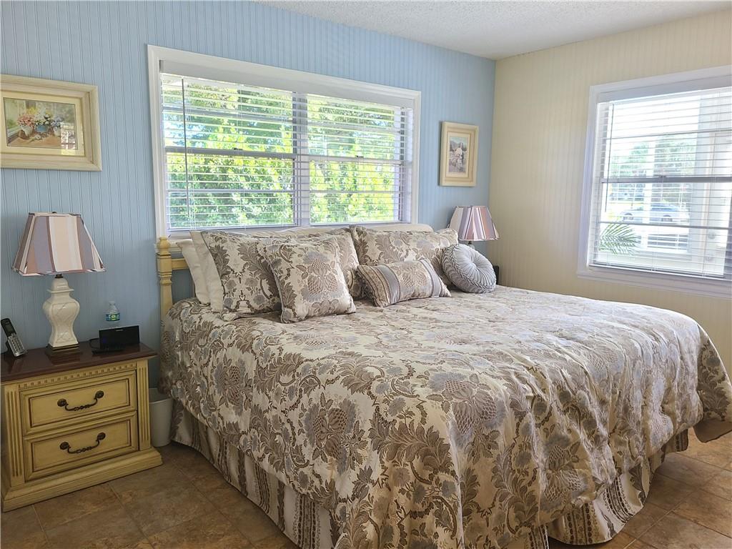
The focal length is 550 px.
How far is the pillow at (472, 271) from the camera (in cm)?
336.9
